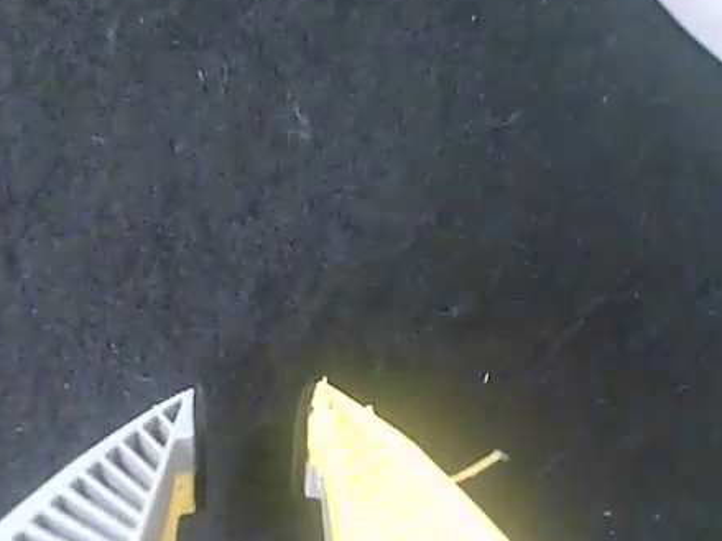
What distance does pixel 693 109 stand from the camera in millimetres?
144

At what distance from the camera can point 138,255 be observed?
132 millimetres

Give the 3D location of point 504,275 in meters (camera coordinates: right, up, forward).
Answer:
(0.025, -0.001, 0.138)

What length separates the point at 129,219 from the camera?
133 mm

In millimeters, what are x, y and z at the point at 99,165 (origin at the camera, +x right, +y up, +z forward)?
(-48, 19, 134)

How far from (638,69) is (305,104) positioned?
0.061 meters

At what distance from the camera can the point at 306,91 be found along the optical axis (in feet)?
0.454

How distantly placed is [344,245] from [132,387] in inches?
1.80

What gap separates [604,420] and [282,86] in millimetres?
83

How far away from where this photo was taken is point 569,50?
0.144 meters

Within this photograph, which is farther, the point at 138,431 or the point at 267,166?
the point at 267,166

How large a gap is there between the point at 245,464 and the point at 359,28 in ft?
0.269

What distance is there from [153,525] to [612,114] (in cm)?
10.7

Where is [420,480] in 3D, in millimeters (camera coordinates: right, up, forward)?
(8, -28, 100)

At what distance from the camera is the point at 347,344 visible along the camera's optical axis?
0.134m

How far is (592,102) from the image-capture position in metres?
0.143

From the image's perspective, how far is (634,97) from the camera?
0.144 m

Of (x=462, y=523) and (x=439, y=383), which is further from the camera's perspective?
(x=439, y=383)

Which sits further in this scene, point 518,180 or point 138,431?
point 518,180

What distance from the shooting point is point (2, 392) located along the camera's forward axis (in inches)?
5.00
